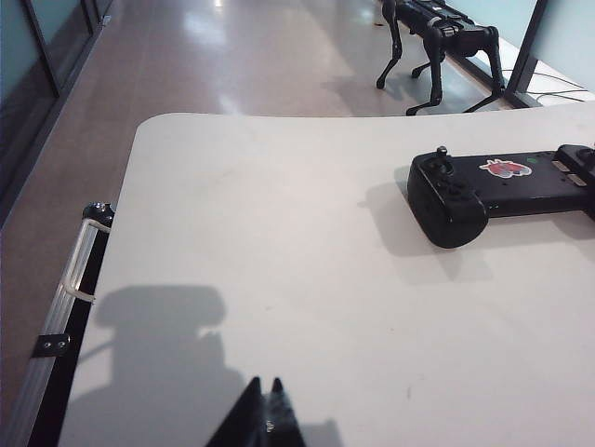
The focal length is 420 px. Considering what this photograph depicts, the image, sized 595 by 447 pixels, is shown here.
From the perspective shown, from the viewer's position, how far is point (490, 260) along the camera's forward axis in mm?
366

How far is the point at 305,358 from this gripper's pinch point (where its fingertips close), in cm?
19.6

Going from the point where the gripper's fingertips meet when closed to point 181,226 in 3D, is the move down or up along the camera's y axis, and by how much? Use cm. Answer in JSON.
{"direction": "up", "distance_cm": 3.6}

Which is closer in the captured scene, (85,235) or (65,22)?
(85,235)

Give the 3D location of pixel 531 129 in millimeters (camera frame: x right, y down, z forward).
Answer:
(295, -124, 555)

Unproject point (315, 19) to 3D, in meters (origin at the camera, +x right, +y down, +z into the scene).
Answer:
(0.077, -1.565, 3.232)

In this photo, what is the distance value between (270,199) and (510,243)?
0.226 metres

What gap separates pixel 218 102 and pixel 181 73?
0.427 meters

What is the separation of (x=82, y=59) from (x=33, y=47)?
2.059 feet

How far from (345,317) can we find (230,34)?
2.932 metres

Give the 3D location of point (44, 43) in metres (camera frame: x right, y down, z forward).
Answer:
(-1.137, -0.788, 1.839)

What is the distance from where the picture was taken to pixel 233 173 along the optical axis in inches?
17.40

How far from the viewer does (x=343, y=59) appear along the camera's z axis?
2631mm

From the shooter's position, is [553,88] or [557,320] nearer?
[557,320]

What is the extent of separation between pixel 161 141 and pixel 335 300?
0.289m

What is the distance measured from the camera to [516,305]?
1.080 feet

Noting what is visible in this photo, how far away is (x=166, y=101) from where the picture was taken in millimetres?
2072

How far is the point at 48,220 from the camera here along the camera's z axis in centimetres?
138.2

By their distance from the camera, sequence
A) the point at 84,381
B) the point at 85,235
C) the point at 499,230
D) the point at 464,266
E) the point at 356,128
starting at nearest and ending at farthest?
the point at 84,381
the point at 464,266
the point at 499,230
the point at 356,128
the point at 85,235

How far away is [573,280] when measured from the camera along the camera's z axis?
0.353 m

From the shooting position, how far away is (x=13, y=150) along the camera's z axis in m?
1.533

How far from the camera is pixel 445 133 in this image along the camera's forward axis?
0.536 m

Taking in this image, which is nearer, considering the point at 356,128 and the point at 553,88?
the point at 356,128

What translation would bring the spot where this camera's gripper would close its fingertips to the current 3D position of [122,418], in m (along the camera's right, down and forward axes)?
(-0.098, 0.075, 0.152)

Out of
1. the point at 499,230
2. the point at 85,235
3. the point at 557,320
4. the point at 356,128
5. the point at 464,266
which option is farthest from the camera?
the point at 85,235

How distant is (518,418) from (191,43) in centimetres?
289.4

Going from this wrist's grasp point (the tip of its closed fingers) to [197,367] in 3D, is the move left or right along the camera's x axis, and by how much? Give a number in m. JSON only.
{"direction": "left", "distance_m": 0.061}
